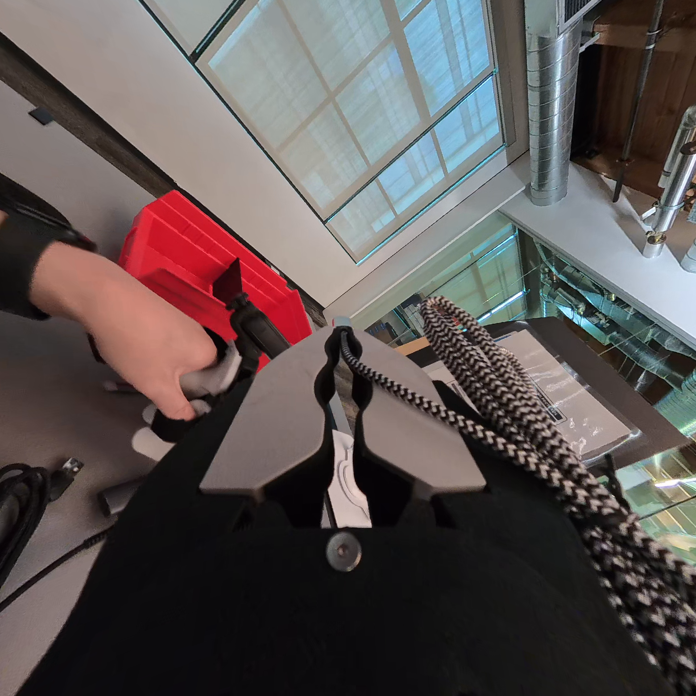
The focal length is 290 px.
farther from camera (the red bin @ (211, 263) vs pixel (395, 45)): Pixel (395, 45)
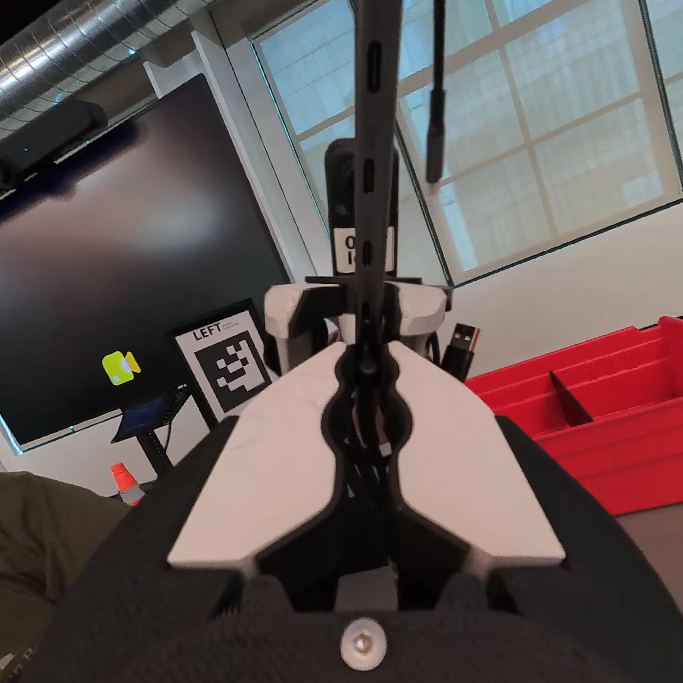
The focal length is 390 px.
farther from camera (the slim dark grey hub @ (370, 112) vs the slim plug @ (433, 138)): The slim plug
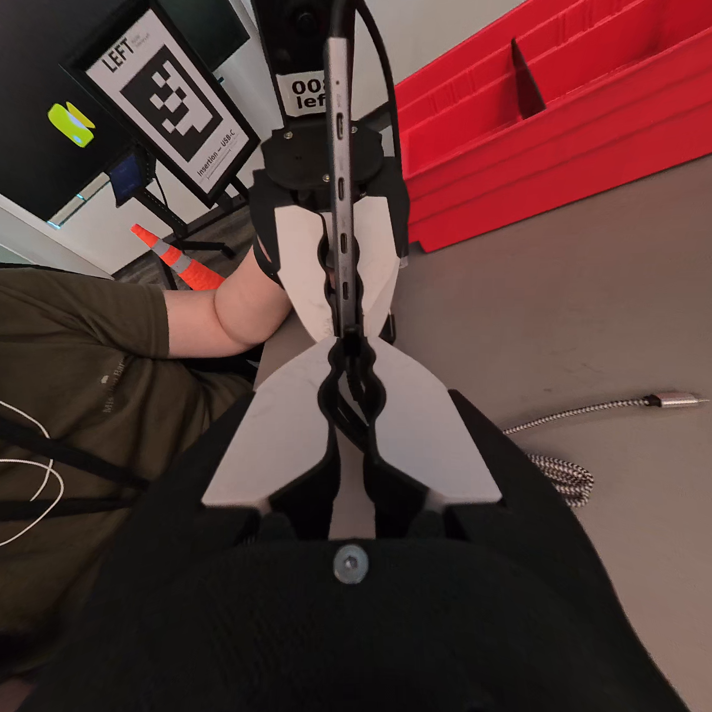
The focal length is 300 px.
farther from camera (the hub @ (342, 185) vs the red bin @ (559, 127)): The red bin
